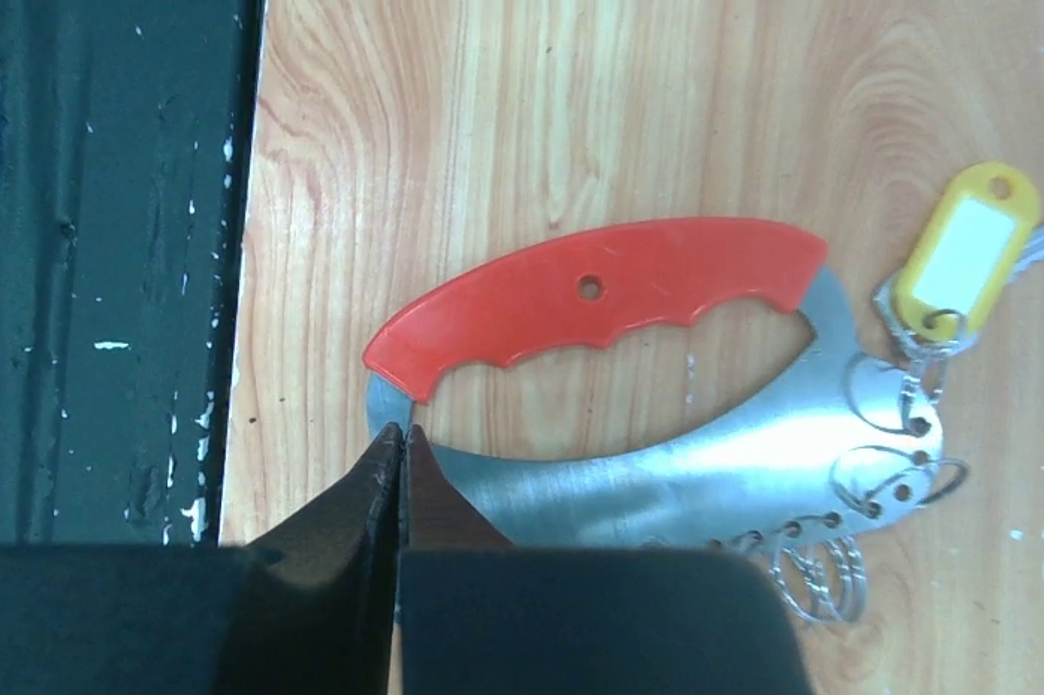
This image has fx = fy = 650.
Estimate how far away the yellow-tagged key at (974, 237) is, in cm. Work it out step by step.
Real span: about 4.9 cm
Edges: (921, 335), (1013, 167)
Span in pixels = sqrt((1013 - 921)^2 + (335 - 167)^2) = 192 px
Distance = focal length * real span / span in pixels = 650 * 4.9 / 192 = 16.6 cm
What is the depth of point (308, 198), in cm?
16.8
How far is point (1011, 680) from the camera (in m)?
0.160
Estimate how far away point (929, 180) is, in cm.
16.4
